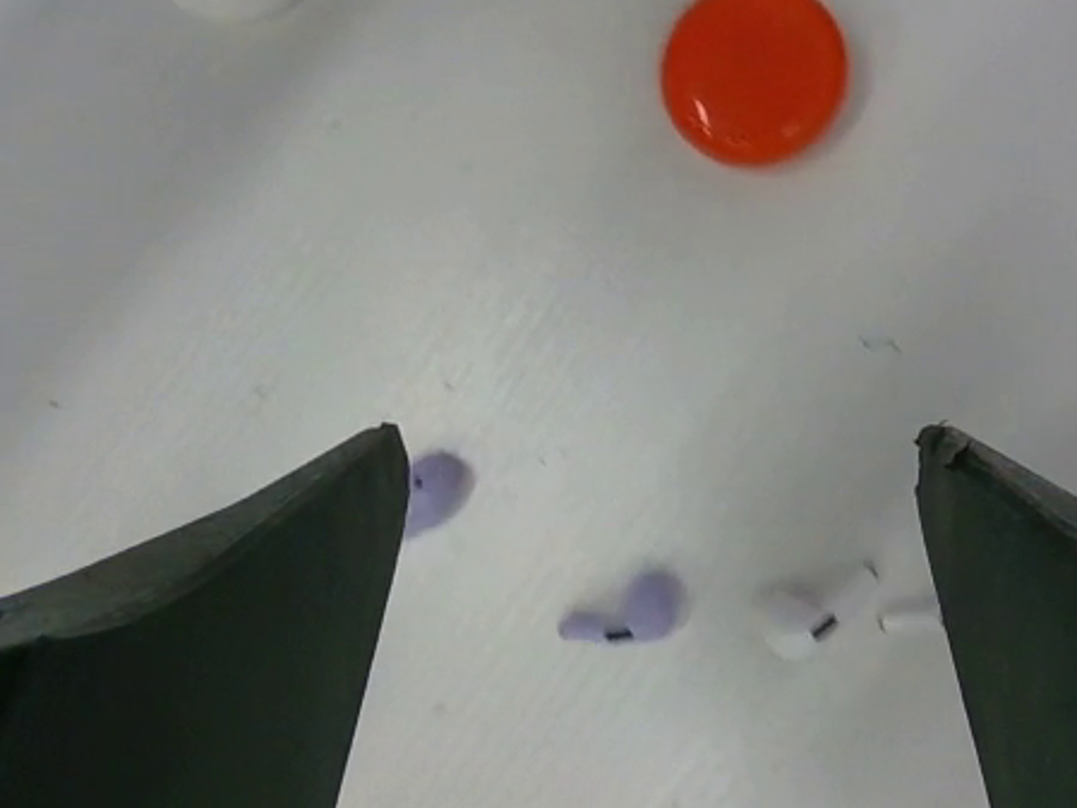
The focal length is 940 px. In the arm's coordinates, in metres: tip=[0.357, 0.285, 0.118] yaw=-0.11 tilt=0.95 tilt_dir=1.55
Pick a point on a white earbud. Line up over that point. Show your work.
White earbud: pixel (816, 614)
Spot straight below the gripper: (710, 421)
Offset right in the picture ≈ 0.029 m
Offset up in the picture ≈ -0.049 m
Picture right, in the arm's axes = (cos(yaw), sin(yaw)) = (cos(-0.11), sin(-0.11)) = (0.994, -0.110)
Picture up, in the arm's axes = (-sin(yaw), cos(yaw)) = (0.110, 0.994)
Move = offset right · picture right + offset up · picture up = 0.029 · (0.994, -0.110) + (-0.049) · (0.110, 0.994) = (0.023, -0.052) m
New position = tip + move = (0.357, 0.285) + (0.023, -0.052) = (0.380, 0.233) m
Distance to move = √(0.023² + (-0.052)²) = 0.057 m
Lined up to begin with (within 0.02 m)? 0.057 ≥ 0.02, so no
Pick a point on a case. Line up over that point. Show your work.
Case: pixel (756, 70)
Spot straight below the gripper: (710, 421)
Offset right in the picture ≈ 0.014 m
Offset up in the picture ≈ 0.090 m
Picture right, in the arm's axes = (cos(yaw), sin(yaw)) = (cos(-0.11), sin(-0.11)) = (0.994, -0.110)
Picture up, in the arm's axes = (-sin(yaw), cos(yaw)) = (0.110, 0.994)
Move = offset right · picture right + offset up · picture up = 0.014 · (0.994, -0.110) + 0.090 · (0.110, 0.994) = (0.024, 0.088) m
New position = tip + move = (0.357, 0.285) + (0.024, 0.088) = (0.381, 0.373) m
Distance to move = √(0.024² + 0.088²) = 0.091 m
Lined up to begin with (within 0.02 m)? 0.091 ≥ 0.02, so no
